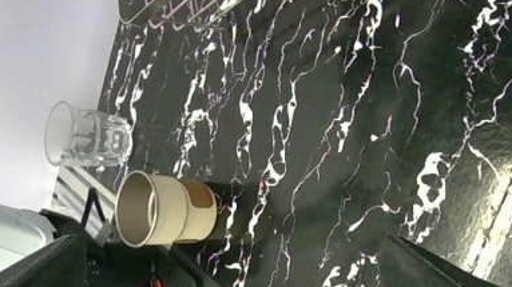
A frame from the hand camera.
Q1. Does the beige cup measure under 1.3 in across?
A1. No

Q2. Left or right: in which direction does the beige cup need to move to be horizontally centred, with the camera kept still?
A2. right

